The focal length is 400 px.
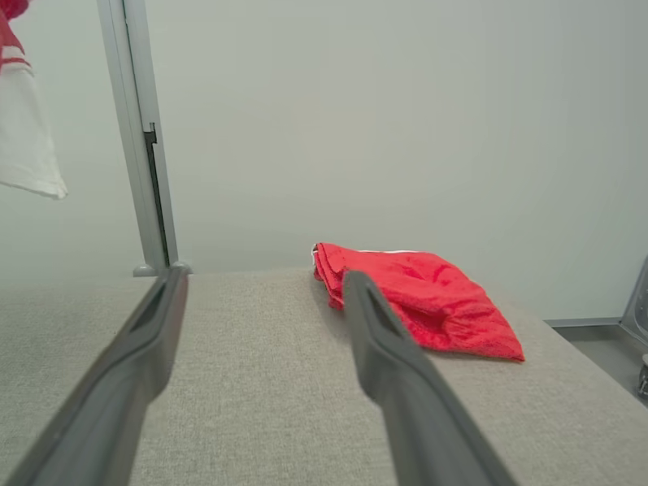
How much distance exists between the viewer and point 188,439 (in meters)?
0.233

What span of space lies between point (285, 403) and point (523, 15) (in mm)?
693

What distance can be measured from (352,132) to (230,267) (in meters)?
0.328

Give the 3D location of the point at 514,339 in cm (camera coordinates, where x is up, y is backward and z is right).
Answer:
(-7.8, -33.7, 15.1)

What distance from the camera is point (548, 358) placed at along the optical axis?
0.344 m

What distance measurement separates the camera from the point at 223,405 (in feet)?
0.855

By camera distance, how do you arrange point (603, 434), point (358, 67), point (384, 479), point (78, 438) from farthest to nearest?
1. point (358, 67)
2. point (603, 434)
3. point (384, 479)
4. point (78, 438)

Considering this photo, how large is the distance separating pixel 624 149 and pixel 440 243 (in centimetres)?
36.4

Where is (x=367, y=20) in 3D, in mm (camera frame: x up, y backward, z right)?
(336, -620, 62)

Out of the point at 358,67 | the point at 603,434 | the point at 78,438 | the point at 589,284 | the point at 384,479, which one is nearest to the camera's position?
the point at 78,438

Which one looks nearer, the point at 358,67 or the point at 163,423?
the point at 163,423

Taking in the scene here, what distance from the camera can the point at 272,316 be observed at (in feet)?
1.194

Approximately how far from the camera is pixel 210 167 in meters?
0.661

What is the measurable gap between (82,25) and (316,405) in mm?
617

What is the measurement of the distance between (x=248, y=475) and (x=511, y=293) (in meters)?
0.785

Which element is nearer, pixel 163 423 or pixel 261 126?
pixel 163 423

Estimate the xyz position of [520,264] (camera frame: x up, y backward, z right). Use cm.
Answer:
(-4.4, -85.2, 39.1)

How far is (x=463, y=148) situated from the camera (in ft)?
2.400

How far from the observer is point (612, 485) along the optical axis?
0.237 metres

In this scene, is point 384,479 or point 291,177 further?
point 291,177

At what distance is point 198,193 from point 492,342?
521 millimetres

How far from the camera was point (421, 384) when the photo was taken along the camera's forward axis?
2.95 inches

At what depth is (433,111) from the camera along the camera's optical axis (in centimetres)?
69.7
